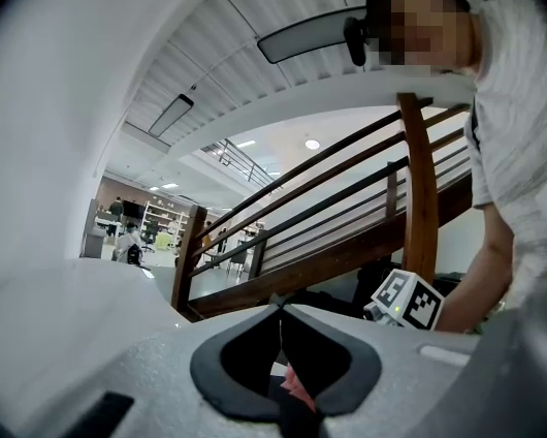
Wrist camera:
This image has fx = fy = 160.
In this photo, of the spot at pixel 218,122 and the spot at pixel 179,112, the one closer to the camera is the spot at pixel 179,112.
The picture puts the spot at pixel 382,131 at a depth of 2.07 meters.
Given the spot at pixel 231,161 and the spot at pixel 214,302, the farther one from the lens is the spot at pixel 231,161.
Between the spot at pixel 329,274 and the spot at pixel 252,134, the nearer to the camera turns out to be the spot at pixel 329,274.
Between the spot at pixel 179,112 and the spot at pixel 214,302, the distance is 2.11 meters.
